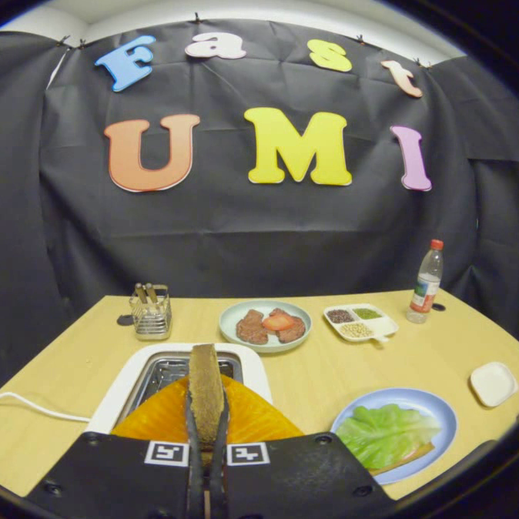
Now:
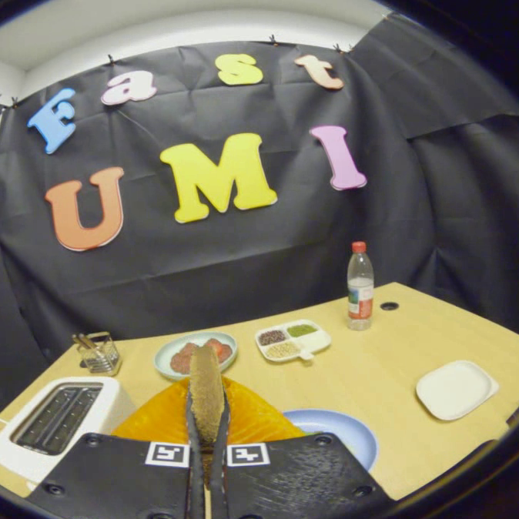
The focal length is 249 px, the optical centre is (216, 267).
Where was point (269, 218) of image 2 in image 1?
[341, 198]
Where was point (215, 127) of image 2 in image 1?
[303, 100]
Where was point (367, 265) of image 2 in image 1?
[440, 263]
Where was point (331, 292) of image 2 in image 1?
[379, 284]
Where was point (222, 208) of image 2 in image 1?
[298, 177]
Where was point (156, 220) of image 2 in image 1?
[227, 175]
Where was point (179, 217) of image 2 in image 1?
[252, 176]
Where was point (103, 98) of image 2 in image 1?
[187, 50]
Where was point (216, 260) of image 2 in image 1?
[283, 229]
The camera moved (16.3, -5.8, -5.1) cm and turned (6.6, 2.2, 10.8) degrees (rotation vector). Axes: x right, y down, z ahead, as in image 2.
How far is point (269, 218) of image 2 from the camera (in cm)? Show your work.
In image 1: (341, 198)
Lens distortion: too large to triangulate
Depth ≈ 82.4 cm
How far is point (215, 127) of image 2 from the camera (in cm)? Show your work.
In image 1: (303, 100)
Lens distortion: too large to triangulate
Depth ≈ 76.5 cm
